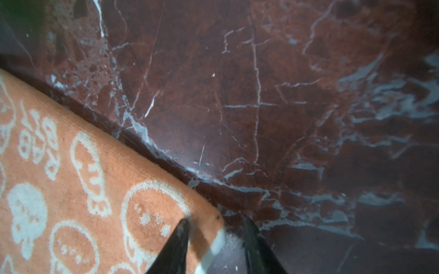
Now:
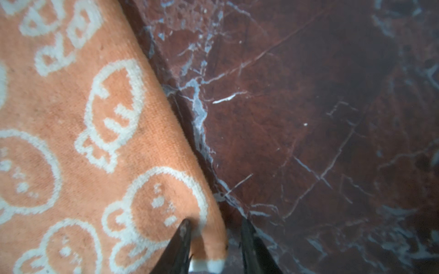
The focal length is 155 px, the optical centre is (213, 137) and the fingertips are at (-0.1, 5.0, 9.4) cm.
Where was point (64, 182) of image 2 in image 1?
[96, 241]
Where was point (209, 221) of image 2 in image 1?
[192, 206]
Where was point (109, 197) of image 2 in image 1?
[120, 233]
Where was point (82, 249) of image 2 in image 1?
out of view
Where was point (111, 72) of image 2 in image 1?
[74, 149]
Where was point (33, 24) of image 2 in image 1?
[37, 154]
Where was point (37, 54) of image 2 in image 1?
[46, 169]
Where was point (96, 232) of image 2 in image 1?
[130, 266]
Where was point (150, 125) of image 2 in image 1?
[108, 164]
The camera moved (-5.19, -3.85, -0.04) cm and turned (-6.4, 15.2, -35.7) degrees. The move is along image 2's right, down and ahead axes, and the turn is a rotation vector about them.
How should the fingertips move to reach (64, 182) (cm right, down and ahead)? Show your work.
Same point in image 1: (96, 241)
Lens distortion: small
Corrected for the turn = (96, 241) rotated by (6.4, -15.2, 35.7) degrees = (-29, 124)
Parallax in x = -29 - 64 = -93 px
Pixels from centre = -29 - 213 = -242 px
Depth = (focal length * move right - pixels from centre * move ahead) / parallax = (155 * (-5.19) - (-242) * (-0.04)) / (-93) = (-804.45 - 9.68) / (-93) = -814.13 / (-93) = 8.8 cm
Right of the camera ~ -8.5 cm
Down from the camera ~ 2.4 cm
From the fingertips = (right, down, depth) - fingertips = (-8.5, 2.4, 8.8) - (-0.1, 5.0, 9.4) = (-8.4, -2.6, -0.6) cm
Would closing now pinch that exact spot? no
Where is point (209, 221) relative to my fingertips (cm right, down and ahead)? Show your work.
Same point in image 1: (192, 206)
Lens distortion: small
Corrected for the turn = (192, 206) rotated by (6.4, -15.2, 35.7) degrees = (117, 154)
Parallax in x = 117 - 209 = -92 px
Pixels from centre = 117 - 213 = -96 px
Depth = (focal length * move right - pixels from centre * move ahead) / parallax = (155 * (-5.19) - (-96) * (-0.04)) / (-92) = (-804.45 - 3.84) / (-92) = -808.29 / (-92) = 8.8 cm
Right of the camera ~ -0.2 cm
Down from the camera ~ 4.5 cm
From the fingertips = (right, down, depth) - fingertips = (-0.2, 4.5, 8.8) - (-0.1, 5.0, 9.4) = (-0.1, -0.5, -0.6) cm
Would closing now pinch that exact spot? yes
